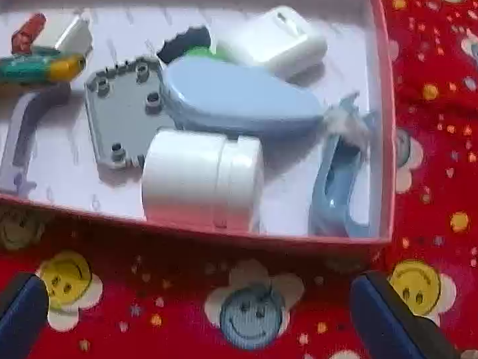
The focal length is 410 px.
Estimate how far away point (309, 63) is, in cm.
20.9
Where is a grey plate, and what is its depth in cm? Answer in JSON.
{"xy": [123, 107], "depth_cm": 21.4}
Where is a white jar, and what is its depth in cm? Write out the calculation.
Location: (201, 174)
Edge pixels: (142, 174), (260, 186)
Apparent size = sqrt((260 - 142)^2 + (186 - 174)^2) = 119 px
True size: about 4.4 cm
Depth = focal length * true size / apparent size = 410 * 4.4 / 119 = 15.2 cm
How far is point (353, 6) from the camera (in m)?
0.233
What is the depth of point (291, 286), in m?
0.165
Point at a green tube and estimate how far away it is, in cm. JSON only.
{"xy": [20, 69], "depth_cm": 20.8}
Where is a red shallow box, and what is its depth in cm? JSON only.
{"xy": [383, 88], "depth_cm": 18.2}
